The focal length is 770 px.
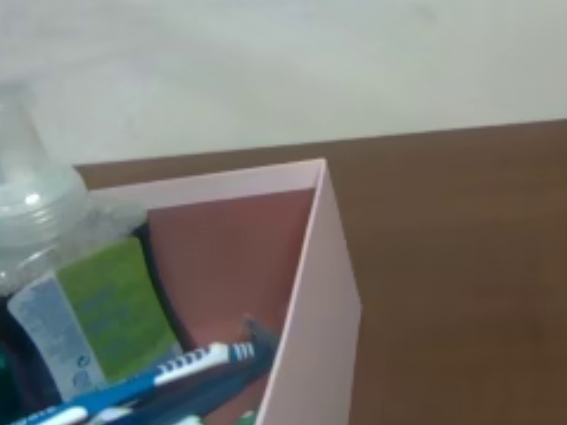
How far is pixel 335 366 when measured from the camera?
346 millimetres

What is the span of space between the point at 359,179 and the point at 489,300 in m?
0.193

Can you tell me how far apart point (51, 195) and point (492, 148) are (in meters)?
0.337

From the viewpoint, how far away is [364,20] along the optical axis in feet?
1.947

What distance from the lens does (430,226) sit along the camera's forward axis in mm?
490

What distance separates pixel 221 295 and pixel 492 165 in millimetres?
225

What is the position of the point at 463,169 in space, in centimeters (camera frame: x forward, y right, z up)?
(55.0, 13.2, 3.1)

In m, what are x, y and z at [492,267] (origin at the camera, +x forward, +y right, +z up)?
(0.432, 0.120, -0.032)

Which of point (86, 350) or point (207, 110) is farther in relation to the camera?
point (207, 110)

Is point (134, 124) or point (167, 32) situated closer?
point (167, 32)

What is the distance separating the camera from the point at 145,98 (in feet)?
2.257

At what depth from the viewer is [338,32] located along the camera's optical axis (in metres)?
0.605

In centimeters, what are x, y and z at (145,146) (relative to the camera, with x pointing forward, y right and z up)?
(71.4, -11.5, 5.8)

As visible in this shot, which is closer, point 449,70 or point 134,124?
point 449,70

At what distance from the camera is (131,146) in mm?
719

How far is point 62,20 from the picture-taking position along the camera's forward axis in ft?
2.208

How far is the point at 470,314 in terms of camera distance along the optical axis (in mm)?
399

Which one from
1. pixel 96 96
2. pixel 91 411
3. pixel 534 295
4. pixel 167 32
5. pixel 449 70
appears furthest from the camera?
pixel 96 96

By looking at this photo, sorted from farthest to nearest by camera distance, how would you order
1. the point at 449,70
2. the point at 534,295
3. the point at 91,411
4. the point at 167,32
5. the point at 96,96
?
the point at 96,96 > the point at 167,32 > the point at 449,70 > the point at 534,295 > the point at 91,411

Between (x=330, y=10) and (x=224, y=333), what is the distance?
11.07 inches

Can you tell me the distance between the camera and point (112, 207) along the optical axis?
37.4cm

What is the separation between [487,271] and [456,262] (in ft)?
0.072

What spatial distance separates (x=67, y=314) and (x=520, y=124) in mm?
383
